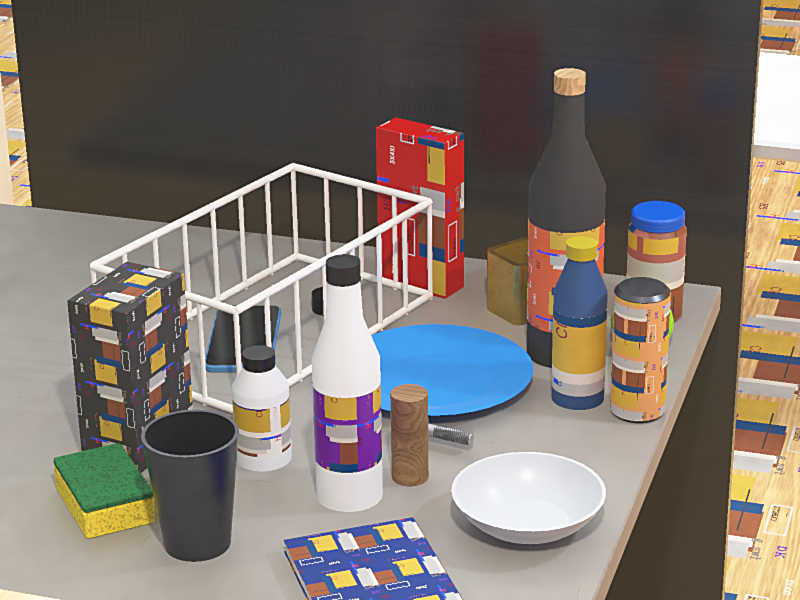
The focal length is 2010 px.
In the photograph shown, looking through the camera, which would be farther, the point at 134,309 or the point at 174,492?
the point at 134,309

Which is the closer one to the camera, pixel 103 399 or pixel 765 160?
pixel 103 399

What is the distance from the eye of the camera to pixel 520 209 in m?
2.349

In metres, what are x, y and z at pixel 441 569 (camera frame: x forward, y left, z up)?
(1.675, -0.035, -0.225)

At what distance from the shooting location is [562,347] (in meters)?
1.927

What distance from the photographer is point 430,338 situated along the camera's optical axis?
206.8 cm

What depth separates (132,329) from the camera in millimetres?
1791

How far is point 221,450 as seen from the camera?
5.470ft

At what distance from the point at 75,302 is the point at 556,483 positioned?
0.460m

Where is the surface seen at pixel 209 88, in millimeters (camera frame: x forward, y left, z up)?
(2408, 229, 254)

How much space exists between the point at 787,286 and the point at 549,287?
1711 mm

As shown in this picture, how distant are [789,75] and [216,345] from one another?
150.5cm

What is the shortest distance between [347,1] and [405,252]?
0.356 meters

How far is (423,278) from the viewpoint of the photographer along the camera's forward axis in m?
2.187

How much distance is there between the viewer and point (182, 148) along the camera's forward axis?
2454 mm

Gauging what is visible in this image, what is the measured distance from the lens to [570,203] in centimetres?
194.9

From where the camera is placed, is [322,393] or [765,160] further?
[765,160]

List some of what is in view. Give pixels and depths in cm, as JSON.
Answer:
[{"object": "can", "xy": [640, 349], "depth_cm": 188.4}, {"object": "bowl", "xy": [528, 496], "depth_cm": 179.4}]
